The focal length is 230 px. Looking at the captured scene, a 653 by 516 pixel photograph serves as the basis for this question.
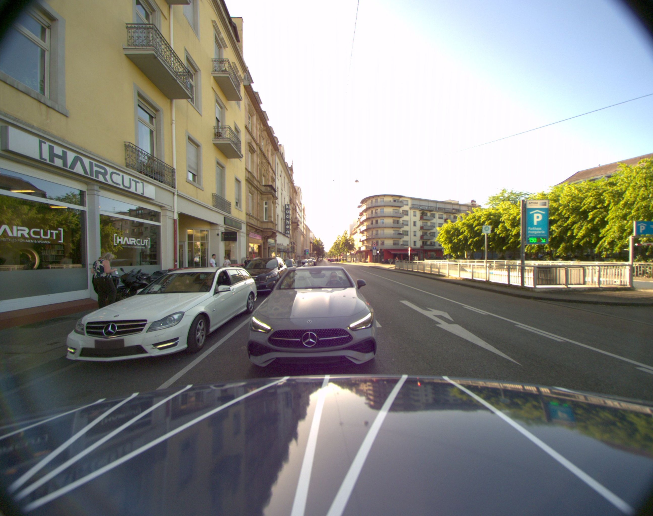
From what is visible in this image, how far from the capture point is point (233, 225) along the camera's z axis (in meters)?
16.4

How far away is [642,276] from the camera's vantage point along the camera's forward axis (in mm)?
14433

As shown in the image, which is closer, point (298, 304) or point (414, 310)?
point (298, 304)

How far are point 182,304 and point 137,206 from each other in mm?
6623

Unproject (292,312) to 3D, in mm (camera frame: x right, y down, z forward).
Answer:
(-509, 753, 3311)

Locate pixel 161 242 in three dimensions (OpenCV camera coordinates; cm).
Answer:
(-693, -75, 957)

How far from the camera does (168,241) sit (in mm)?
9834

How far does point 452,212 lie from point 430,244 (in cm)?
1374

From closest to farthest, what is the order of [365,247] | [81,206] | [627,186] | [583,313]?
[81,206] → [583,313] → [627,186] → [365,247]

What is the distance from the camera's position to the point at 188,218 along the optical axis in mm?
13337

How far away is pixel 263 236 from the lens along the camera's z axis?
2380 cm

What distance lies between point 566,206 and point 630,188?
4593mm

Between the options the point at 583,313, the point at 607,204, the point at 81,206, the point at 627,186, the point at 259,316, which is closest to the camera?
the point at 259,316

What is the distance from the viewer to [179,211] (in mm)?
10503

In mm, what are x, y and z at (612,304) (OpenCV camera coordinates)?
(9167, 1425, 7388)

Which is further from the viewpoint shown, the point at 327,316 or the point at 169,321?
the point at 169,321

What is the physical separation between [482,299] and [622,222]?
48.7 ft

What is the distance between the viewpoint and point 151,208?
29.8 feet

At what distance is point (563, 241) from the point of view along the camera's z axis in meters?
19.7

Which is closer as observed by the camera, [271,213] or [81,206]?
[81,206]

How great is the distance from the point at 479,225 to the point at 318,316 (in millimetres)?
32269

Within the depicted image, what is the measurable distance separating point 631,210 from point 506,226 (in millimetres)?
10938

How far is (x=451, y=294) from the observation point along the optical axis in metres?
10.1
